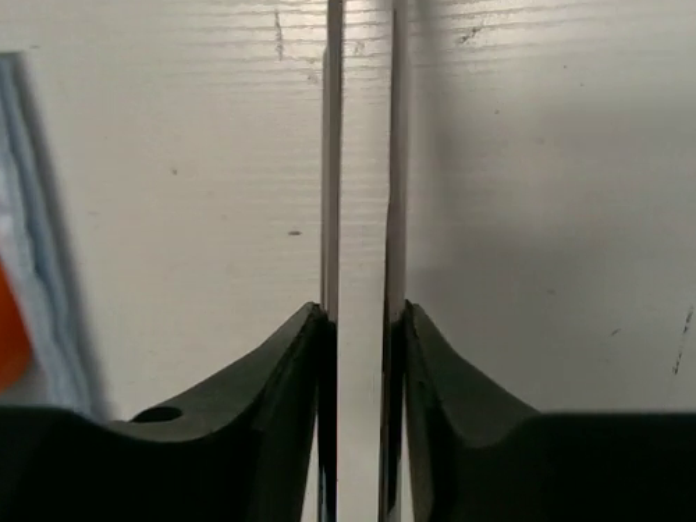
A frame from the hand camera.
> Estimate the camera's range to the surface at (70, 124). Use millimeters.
Looks like 214 mm.
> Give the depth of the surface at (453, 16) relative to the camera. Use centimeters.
The depth is 16.7 cm.
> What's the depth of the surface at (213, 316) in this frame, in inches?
Looks like 8.9 in.
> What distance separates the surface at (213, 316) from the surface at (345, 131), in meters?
Straight line: 0.094 m.
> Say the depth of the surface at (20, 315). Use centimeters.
That's 23.5 cm.
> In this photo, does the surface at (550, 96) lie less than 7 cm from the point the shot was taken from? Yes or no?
No
